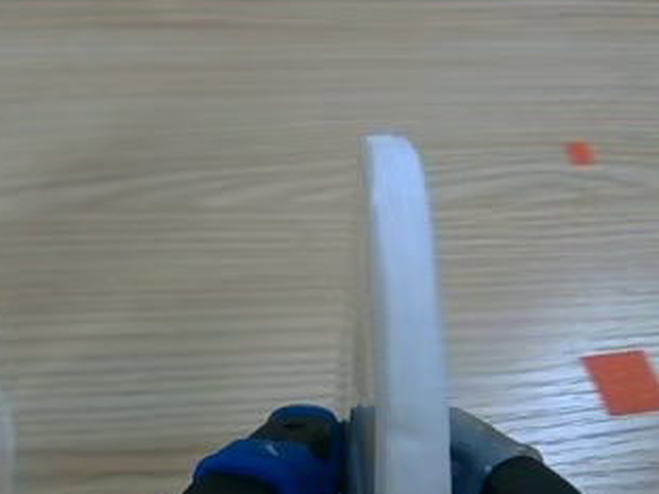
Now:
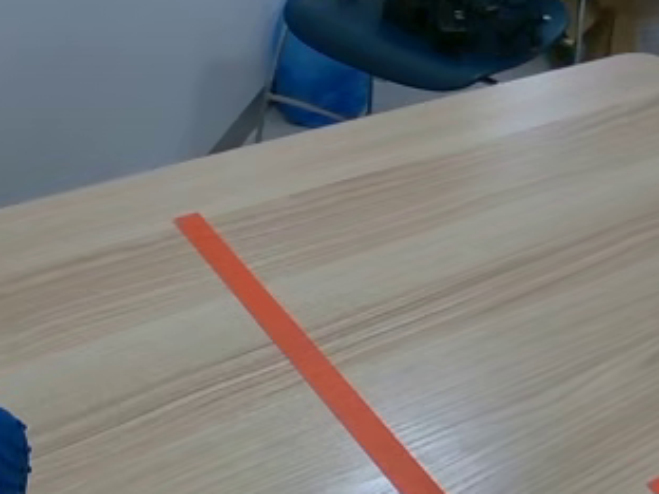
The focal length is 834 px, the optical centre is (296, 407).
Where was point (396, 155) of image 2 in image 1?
out of view
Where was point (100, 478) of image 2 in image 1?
[396, 47]
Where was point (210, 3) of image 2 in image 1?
out of view
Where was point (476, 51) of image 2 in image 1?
out of view
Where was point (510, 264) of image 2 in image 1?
out of view
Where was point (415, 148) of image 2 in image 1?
out of view
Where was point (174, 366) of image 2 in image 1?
out of view
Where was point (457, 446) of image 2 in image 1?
out of view
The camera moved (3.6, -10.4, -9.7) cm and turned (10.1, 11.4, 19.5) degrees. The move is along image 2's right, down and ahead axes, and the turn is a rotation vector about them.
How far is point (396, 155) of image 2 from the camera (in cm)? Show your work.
In image 1: out of view, so can't triangulate
Estimated depth ≈ 62.9 cm
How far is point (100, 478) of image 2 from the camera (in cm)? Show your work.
In image 1: (396, 47)
Lens distortion: small
Without the rotation = (396, 47) rotated by (-10.1, -11.4, -19.5) degrees = (135, 222)
Shift in y = 222 - 478 = -256 px
Pixels from centre = 222 - 407 = -185 px
Depth = (focal length × move down - pixels from centre × move ahead) / shift = (834 × (-10.4) - (-185) × (-9.7)) / (-256) = (-8673.6 - 1794.5) / (-256) = -10468.1 / (-256) = 40.9 cm
